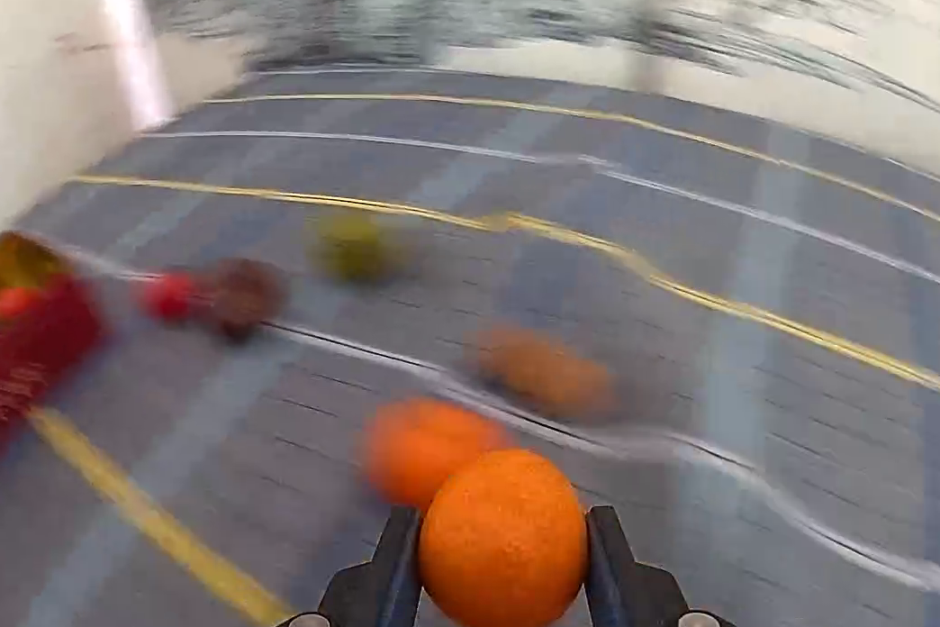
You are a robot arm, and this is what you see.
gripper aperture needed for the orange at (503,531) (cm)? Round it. 3 centimeters
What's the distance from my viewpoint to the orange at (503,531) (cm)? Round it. 10 centimeters
